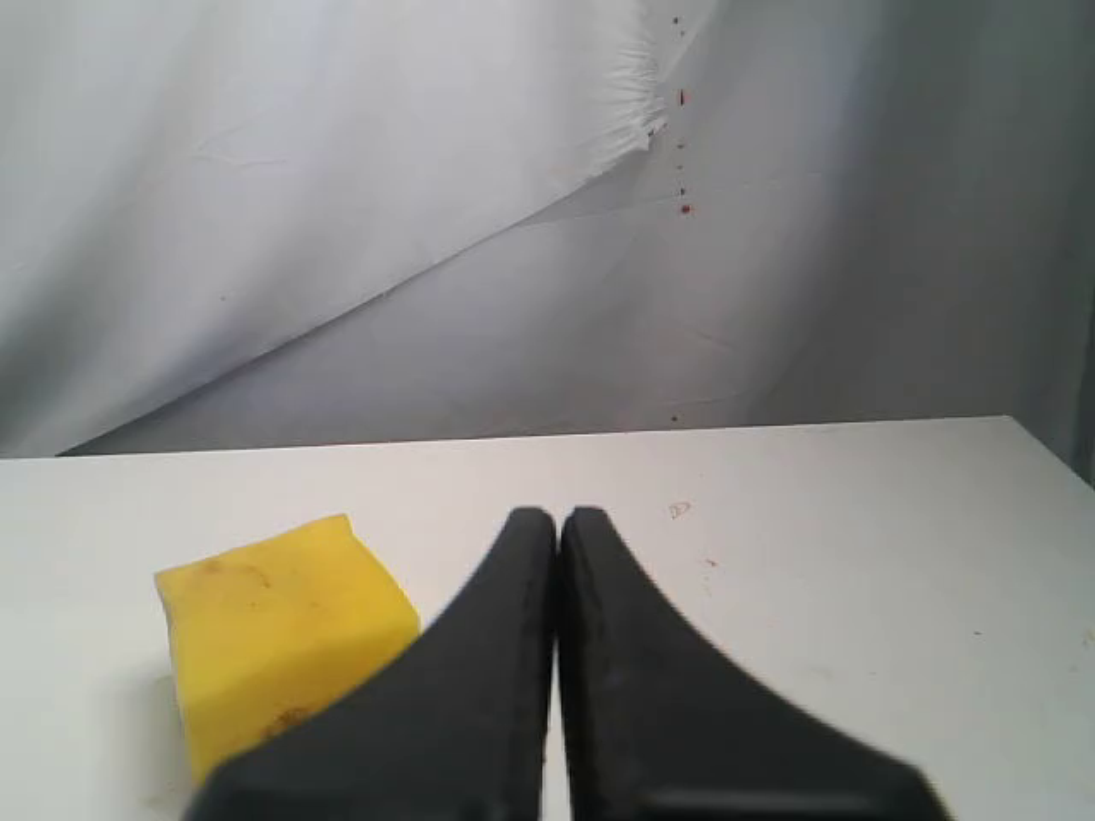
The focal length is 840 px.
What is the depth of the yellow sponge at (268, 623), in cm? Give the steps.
Actual size ≈ 10.7 cm
Opposite edges: (177, 680), (375, 558)
Size in the image = sqrt((375 - 177)^2 + (680 - 558)^2) = 233 px
Depth = focal length * actual size / size in the image = 840 * 10.7 / 233 = 38.6 cm
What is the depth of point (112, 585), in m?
0.55
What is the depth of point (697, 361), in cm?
91.6
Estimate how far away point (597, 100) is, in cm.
78.9
